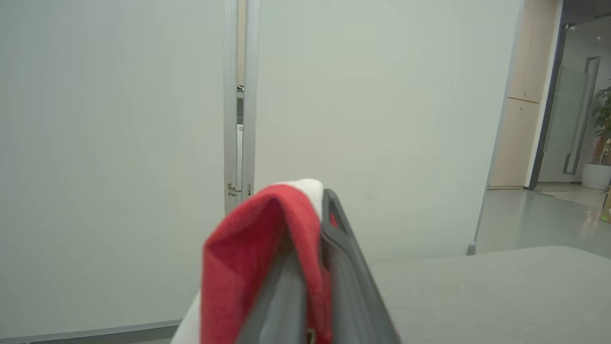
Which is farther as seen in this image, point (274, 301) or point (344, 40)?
point (344, 40)

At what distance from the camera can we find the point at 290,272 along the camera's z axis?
7.0 centimetres

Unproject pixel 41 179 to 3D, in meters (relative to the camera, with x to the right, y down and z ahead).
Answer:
(-0.642, 0.018, 0.590)

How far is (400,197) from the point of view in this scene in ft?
2.964

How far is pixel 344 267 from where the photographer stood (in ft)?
0.225

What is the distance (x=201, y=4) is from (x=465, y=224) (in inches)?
47.08

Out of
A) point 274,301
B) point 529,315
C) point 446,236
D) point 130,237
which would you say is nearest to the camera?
point 274,301

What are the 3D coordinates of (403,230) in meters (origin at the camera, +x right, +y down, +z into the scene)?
(0.371, 0.221, 0.937)

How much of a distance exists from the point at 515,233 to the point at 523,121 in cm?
168.4

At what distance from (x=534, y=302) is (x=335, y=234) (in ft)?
2.077

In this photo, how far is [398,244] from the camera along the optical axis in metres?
0.943

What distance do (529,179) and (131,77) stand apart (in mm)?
4164

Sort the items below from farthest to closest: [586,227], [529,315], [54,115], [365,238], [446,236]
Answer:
[586,227] > [446,236] > [365,238] > [54,115] > [529,315]

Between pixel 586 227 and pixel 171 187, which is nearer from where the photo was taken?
pixel 171 187

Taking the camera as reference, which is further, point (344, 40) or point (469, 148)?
point (469, 148)

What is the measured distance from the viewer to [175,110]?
0.650m

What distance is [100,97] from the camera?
0.595 m

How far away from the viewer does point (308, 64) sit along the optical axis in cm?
72.3

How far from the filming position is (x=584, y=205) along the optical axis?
2.645 metres

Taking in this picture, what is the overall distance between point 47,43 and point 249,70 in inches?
17.83

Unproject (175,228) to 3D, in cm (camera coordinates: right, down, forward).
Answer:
(-36.7, 15.9, 70.5)

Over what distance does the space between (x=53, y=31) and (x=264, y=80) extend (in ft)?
1.585

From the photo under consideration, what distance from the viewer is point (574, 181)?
3360 mm
